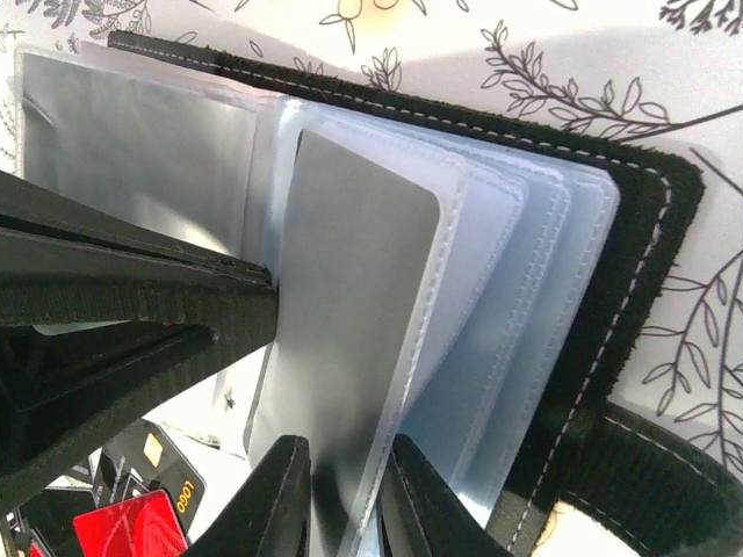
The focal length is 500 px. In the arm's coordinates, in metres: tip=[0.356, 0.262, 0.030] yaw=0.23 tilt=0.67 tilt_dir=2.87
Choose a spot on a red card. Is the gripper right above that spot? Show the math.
Red card: at (130, 528)
Where the gripper would land: (350, 460)
Offset right in the image ≈ -0.121 m
Offset up in the image ≈ -0.073 m
Image right, in the arm's axes = (cos(yaw), sin(yaw)) = (cos(0.23), sin(0.23)) = (0.974, 0.228)
Image up, in the arm's axes = (-sin(yaw), cos(yaw)) = (-0.228, 0.974)
Move = offset right · image right + offset up · image up = -0.121 · (0.974, 0.228) + (-0.073) · (-0.228, 0.974) = (-0.101, -0.099) m
Target = tip + move = (0.356, 0.262) + (-0.101, -0.099) = (0.255, 0.163) m
Length of the move = √((-0.101)² + (-0.099)²) = 0.141 m
Lined up (within 0.02 m)? 0.141 ≥ 0.02, so no
